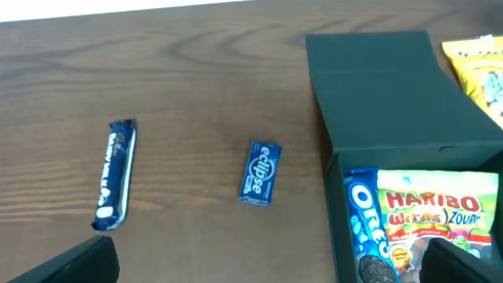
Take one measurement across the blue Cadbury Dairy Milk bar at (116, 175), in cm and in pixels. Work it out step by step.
True span ≈ 3.1 cm
Edges: (103, 173), (129, 177)
Span in pixels = √((129 - 103)² + (177 - 173)²) = 26 px
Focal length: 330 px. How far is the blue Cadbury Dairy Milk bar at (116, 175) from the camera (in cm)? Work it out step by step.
Distance from the camera = focal length · true span / span in pixels = 330 · 3.1 / 26 = 39.3 cm
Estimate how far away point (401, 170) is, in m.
0.414
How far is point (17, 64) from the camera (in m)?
0.521
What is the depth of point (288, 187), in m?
0.428
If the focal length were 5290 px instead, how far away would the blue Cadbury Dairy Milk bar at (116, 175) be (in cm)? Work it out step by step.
Distance from the camera = focal length · true span / span in pixels = 5290 · 3.1 / 26 = 630.7 cm
